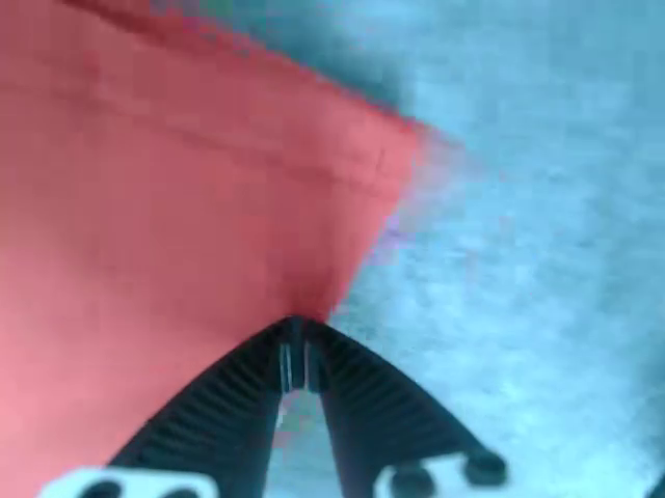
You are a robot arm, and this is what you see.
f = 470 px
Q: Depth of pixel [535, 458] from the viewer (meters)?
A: about 0.185 m
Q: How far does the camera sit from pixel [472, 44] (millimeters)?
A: about 113 mm
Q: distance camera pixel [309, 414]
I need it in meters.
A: about 0.168 m
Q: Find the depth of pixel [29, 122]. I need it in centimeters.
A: about 11.0 cm
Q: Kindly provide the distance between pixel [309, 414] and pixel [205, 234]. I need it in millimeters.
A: about 81 mm
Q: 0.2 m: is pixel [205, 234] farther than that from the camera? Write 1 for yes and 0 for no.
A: 0
